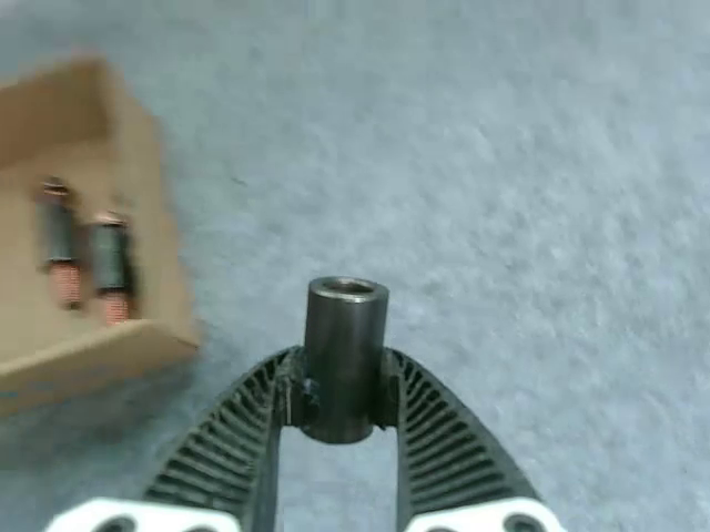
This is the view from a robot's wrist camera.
### Give the depth of the held sleeve relative to the camera. Give it in cm. A rough figure will do. Digits only.
11

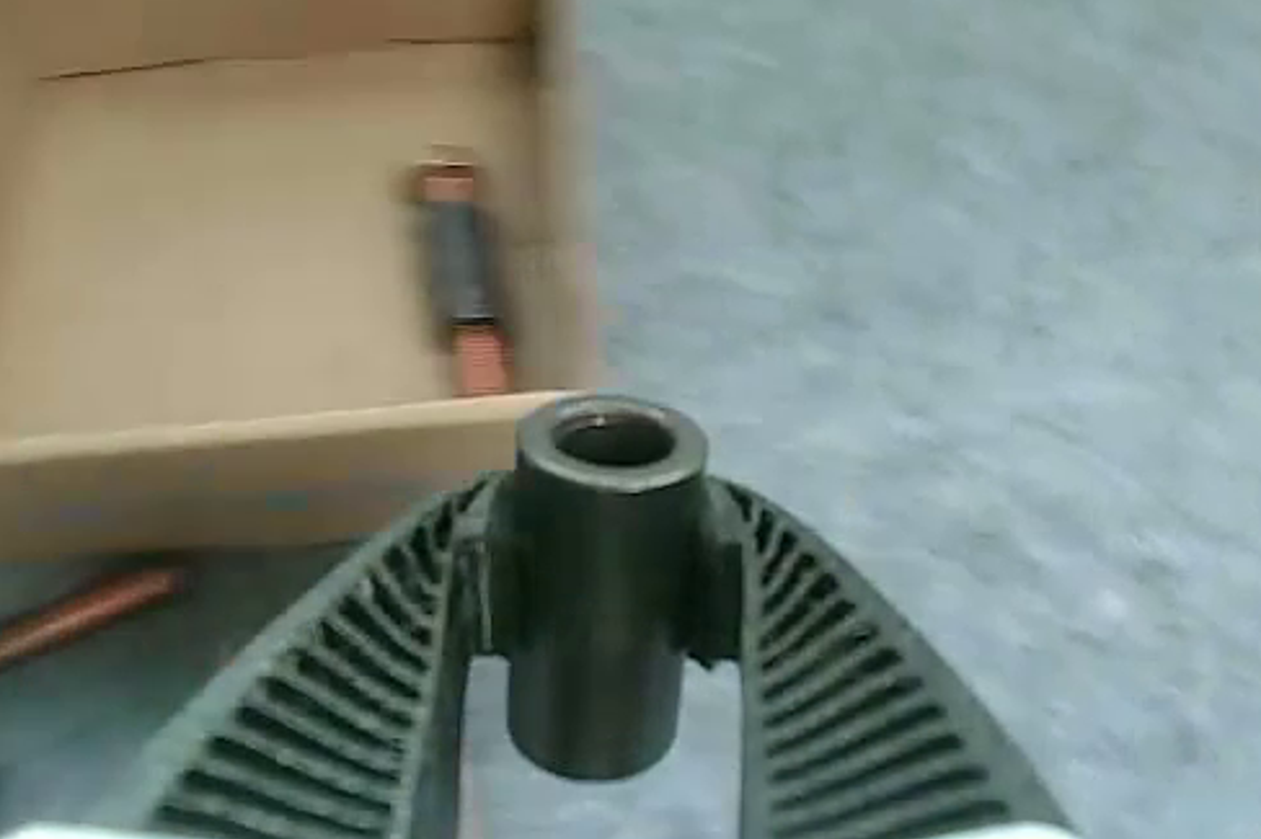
### Give the depth of the black cylindrical sleeve relative to the camera. Give it in cm. A rough figure will do. Digits only.
11

